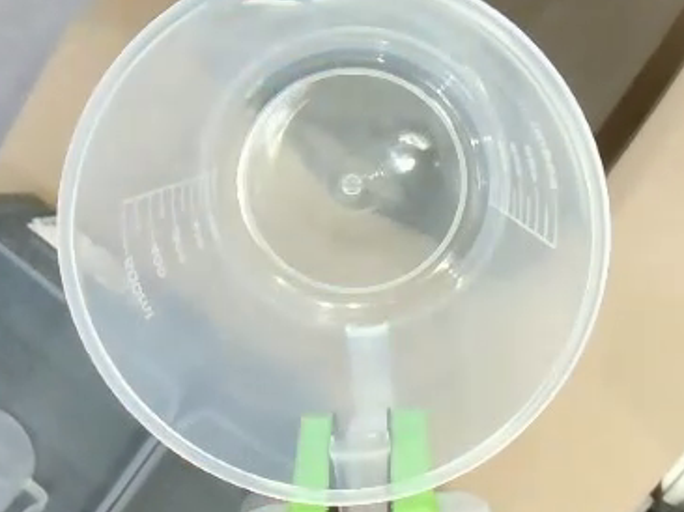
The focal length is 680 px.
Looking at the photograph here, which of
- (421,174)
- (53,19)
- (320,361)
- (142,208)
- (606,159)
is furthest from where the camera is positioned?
(53,19)

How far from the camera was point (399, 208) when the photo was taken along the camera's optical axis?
0.648ft

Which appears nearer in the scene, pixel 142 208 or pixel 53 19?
pixel 142 208

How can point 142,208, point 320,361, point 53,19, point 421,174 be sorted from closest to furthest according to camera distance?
1. point 142,208
2. point 320,361
3. point 421,174
4. point 53,19

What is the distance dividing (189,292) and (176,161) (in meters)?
0.03

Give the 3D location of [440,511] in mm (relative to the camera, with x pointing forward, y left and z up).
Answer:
(112, -17, -44)

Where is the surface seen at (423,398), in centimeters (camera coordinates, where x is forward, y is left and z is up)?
(14.0, -1.7, -3.0)

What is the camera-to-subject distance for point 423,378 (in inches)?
5.90

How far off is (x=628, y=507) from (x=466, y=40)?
521mm

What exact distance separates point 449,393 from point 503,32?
7.2 centimetres

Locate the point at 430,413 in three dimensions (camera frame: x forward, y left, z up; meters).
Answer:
(0.133, -0.018, -0.031)

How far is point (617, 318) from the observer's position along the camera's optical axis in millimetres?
487

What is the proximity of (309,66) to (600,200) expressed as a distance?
9.6 centimetres

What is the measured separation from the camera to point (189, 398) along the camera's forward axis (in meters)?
0.12

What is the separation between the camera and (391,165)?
7.63 inches

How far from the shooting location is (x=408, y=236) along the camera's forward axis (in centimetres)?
19.9

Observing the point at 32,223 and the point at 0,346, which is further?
the point at 0,346

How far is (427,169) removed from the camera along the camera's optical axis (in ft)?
0.63

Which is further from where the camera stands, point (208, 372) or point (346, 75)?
point (346, 75)

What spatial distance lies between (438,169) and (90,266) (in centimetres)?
11.0

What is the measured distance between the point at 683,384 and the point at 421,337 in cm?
41.9

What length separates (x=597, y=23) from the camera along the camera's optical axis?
17.53 inches

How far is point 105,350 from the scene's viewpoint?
11.0cm
